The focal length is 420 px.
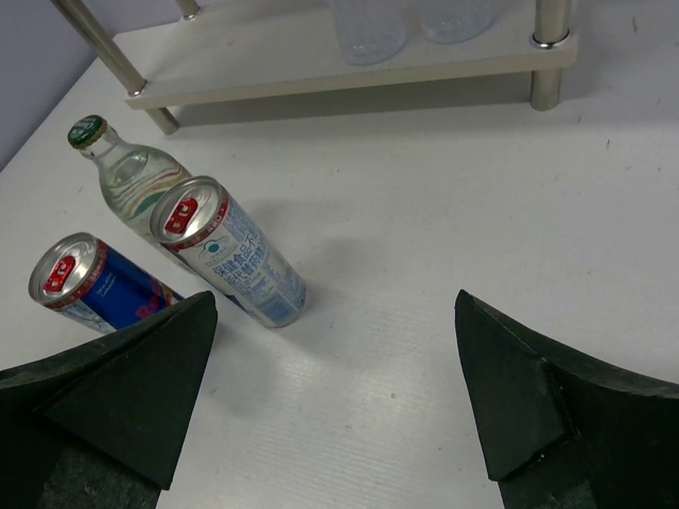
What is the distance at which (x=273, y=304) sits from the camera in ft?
1.043

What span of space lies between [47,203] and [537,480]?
0.670 meters

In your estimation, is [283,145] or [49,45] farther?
[49,45]

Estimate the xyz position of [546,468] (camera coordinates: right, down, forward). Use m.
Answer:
(0.038, 0.041, 0.079)

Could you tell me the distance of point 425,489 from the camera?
254mm

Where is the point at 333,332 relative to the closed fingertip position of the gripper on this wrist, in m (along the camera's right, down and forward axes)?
(-0.006, 0.045, 0.180)

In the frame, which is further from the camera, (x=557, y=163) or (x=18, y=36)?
(x=18, y=36)

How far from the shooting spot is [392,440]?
0.274 m

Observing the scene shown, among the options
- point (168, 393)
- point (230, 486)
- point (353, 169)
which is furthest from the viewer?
point (353, 169)

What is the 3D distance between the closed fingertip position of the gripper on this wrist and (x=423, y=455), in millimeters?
168

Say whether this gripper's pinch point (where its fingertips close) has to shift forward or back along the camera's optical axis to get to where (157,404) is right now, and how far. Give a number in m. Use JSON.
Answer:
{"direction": "back", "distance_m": 0.043}

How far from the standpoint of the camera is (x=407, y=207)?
371 mm

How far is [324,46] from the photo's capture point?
17.02 inches

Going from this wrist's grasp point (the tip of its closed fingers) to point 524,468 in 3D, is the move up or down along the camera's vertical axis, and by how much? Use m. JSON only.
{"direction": "down", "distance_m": 0.028}

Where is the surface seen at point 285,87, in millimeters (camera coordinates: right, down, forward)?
(-64, -168, 425)

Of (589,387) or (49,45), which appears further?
(49,45)

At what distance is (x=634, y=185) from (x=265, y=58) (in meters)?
0.376

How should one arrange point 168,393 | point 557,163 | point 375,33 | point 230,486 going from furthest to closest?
point 375,33 > point 557,163 > point 230,486 > point 168,393

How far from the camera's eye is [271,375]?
32.6 centimetres

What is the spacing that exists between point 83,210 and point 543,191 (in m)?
0.533

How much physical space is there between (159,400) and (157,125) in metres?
0.534

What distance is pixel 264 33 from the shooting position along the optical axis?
48.9 cm

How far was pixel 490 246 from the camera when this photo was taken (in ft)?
1.071

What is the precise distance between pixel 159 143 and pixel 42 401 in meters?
0.554

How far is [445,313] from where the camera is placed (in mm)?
309

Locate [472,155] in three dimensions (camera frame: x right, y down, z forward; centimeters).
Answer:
(11.3, -8.8, 38.0)

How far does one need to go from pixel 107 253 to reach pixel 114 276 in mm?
15
